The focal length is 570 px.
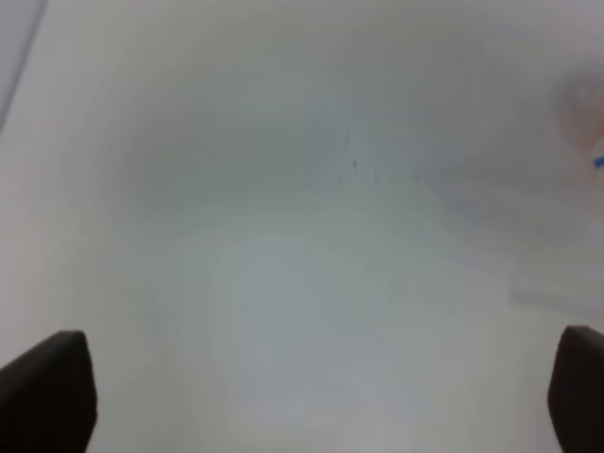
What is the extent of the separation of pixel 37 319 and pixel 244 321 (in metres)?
0.157

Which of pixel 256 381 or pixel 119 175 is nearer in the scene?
pixel 256 381

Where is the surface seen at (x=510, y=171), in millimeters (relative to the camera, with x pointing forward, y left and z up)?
(478, -173, 44)

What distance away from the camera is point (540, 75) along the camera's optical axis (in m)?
0.522

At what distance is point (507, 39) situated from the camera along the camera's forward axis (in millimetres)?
543

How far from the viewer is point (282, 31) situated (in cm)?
56.1

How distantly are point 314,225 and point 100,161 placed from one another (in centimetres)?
19.6

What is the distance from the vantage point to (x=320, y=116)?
1.682 ft

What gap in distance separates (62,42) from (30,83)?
0.054m

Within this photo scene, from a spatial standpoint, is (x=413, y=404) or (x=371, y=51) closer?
(x=413, y=404)

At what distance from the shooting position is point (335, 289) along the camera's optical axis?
1.435 feet

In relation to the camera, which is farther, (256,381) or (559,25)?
(559,25)

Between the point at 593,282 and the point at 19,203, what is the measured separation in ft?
1.511

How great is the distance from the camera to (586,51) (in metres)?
0.532

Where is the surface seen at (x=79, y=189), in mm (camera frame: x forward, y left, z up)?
(489, 187, 29)

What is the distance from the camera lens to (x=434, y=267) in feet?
1.452

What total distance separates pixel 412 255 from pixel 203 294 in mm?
165

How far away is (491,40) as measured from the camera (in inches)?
21.38

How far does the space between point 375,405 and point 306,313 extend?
0.081 m

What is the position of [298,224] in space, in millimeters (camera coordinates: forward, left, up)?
(465, 2, 0)

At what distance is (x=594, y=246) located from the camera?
1.459 feet
